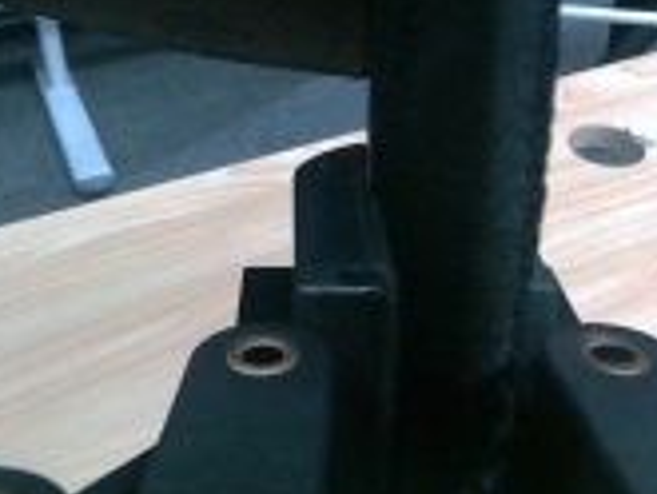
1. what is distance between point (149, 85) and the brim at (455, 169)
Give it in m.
Approximately 1.764 m.
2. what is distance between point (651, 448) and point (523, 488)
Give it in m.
Approximately 0.020 m.
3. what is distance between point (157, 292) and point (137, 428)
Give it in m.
Approximately 0.085 m.
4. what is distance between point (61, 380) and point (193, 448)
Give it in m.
Approximately 0.363 m.
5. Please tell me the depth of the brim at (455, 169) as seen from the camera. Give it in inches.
Approximately 2.6 in.
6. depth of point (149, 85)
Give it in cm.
Approximately 175.8 cm.
